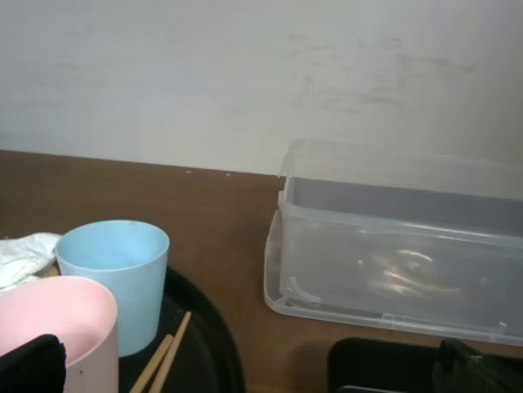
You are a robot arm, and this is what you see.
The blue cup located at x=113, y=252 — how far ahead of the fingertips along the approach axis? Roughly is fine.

The approach depth from the fingertips to the blue cup located at x=113, y=252 is about 20 cm.

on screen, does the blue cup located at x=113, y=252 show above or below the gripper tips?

In the frame, the blue cup located at x=113, y=252 is above the gripper tips.

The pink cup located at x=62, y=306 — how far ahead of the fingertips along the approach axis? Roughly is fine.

The approach depth from the fingertips to the pink cup located at x=62, y=306 is about 13 cm.

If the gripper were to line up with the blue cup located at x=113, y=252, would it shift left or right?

With respect to the fingers, the blue cup located at x=113, y=252 is located on the left.

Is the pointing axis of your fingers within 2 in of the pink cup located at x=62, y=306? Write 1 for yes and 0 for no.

0

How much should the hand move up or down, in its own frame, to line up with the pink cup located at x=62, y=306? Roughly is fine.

The gripper's vertical error to the pink cup located at x=62, y=306, expressed in its own frame, is 8 cm down.

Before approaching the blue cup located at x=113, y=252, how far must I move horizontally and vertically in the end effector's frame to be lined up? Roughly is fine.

In the gripper's own frame, pointing the fingers straight at the blue cup located at x=113, y=252 calls for a shift of 11 cm left and 9 cm down.

